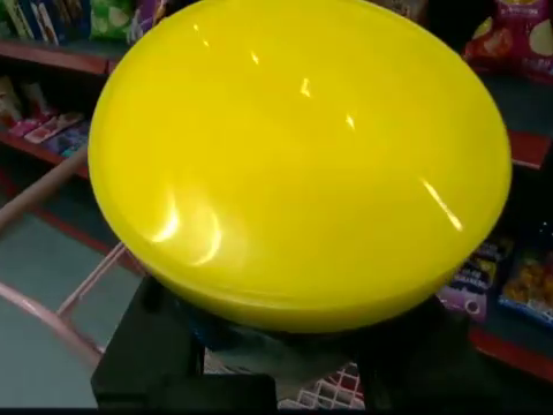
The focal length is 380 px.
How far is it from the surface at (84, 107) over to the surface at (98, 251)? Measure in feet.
2.2 ft
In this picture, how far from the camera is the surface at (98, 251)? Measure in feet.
5.5 ft
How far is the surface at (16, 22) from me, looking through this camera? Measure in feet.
3.5 ft
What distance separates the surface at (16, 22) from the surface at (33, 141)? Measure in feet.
1.6 ft
